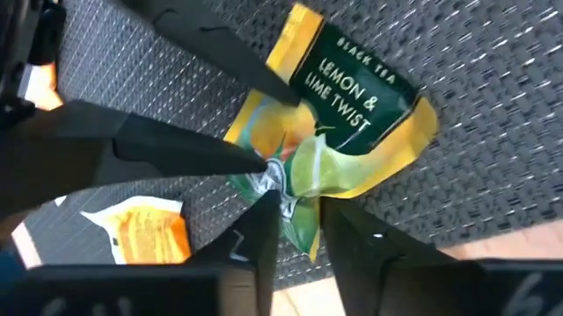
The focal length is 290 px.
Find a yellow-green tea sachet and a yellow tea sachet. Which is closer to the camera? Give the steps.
Yellow-green tea sachet: at (335, 143), depth ≈ 10.2 cm
Yellow tea sachet: at (143, 224), depth ≈ 17.0 cm
Compare the depths: 10.2 < 17.0
Answer: yellow-green tea sachet
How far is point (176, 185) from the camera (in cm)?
15.3
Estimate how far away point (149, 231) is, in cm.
16.7
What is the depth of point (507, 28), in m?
0.075
